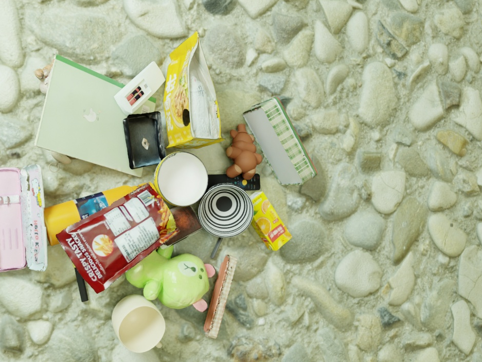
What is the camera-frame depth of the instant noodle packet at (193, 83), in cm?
99.2
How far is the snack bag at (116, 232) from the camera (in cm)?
90.5
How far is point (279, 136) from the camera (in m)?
1.06
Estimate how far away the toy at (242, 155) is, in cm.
108.9
